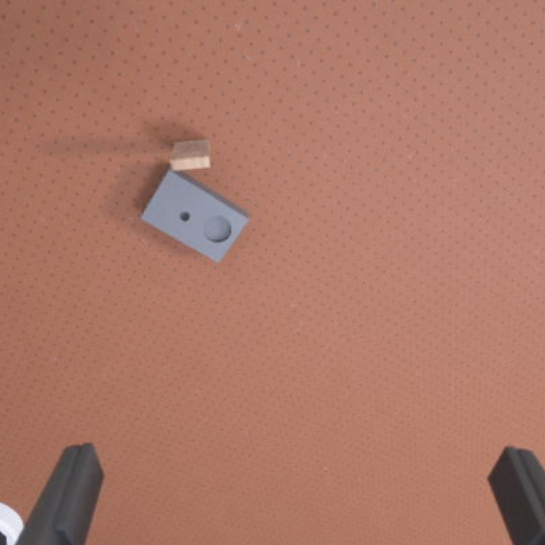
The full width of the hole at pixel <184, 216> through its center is 0.7 centimetres.
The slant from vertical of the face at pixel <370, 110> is 90 degrees.
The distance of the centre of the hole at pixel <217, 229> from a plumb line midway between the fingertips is 4.4 centimetres.
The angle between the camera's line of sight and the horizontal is 63 degrees.
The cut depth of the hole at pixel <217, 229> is 0.5 centimetres.
